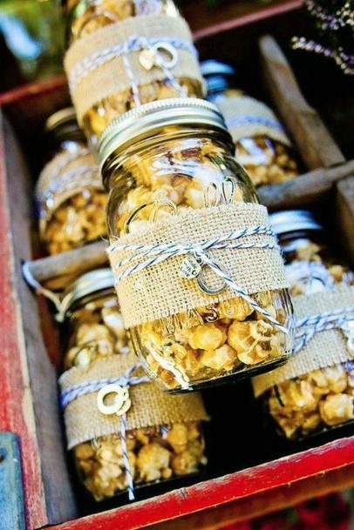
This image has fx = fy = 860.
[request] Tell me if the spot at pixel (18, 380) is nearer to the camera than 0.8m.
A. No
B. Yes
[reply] B
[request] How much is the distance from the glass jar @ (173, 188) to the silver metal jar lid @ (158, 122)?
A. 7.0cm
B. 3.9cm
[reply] B
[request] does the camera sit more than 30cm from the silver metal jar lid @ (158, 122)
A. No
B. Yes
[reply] B
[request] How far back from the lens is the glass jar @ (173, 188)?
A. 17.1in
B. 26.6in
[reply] A
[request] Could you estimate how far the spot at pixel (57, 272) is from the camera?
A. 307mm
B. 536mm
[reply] B
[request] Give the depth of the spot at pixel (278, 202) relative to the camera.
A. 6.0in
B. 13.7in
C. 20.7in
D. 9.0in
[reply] C
